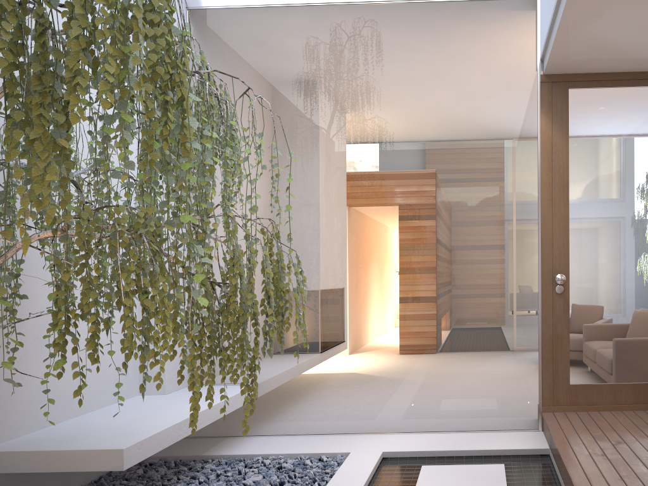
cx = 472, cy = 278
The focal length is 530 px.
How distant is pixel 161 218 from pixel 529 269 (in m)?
2.63

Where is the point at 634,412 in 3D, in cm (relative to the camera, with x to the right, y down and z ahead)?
(117, 96, 381)

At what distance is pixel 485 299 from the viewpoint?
3.89 m

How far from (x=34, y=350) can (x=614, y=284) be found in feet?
11.5

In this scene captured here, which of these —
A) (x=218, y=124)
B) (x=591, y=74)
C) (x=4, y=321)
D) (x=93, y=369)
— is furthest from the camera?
(x=591, y=74)

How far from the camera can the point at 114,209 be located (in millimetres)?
1487

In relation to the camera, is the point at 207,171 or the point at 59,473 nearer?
the point at 207,171

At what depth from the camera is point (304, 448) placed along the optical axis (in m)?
3.63

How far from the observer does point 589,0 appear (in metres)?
2.84

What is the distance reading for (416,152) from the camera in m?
3.89

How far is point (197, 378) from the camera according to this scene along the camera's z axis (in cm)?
178

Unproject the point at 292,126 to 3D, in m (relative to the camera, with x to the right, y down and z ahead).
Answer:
(-1.36, -1.12, 3.90)

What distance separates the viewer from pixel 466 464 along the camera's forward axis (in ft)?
10.6

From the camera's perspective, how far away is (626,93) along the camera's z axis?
12.7 ft

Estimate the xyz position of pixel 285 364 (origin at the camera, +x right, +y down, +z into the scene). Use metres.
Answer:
(-1.37, 0.63, 3.92)

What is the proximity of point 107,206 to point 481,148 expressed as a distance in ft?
8.72

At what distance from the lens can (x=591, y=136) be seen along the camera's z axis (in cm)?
388

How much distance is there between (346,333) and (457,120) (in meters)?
1.75

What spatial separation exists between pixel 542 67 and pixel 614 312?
1.87 metres

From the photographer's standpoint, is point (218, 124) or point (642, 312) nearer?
point (218, 124)

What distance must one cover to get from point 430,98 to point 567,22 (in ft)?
3.90

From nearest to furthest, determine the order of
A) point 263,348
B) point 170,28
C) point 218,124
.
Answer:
point 170,28
point 263,348
point 218,124
